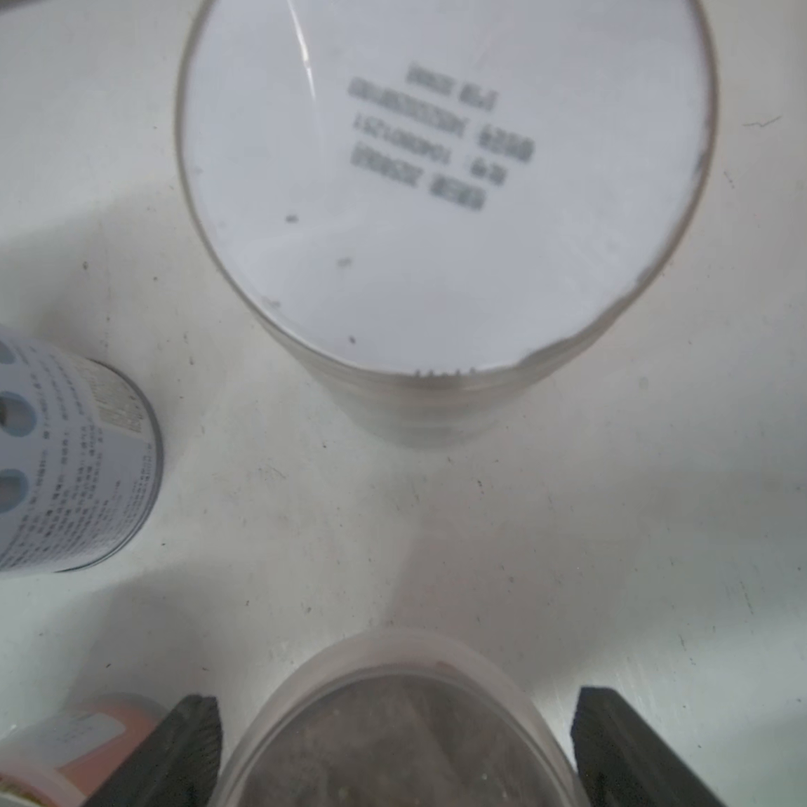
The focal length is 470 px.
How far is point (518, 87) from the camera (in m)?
0.073
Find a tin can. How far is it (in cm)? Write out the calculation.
Pixel: (443, 170)
Opposite edges: (195, 222), (688, 222)
Size in the image = 688 - 195 = 493 px
Actual size ≈ 7.6 cm
Distance from the camera = focal length × actual size / size in the image = 470 × 7.6 / 493 = 7.2 cm
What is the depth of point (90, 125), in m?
0.186
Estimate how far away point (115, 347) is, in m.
0.177
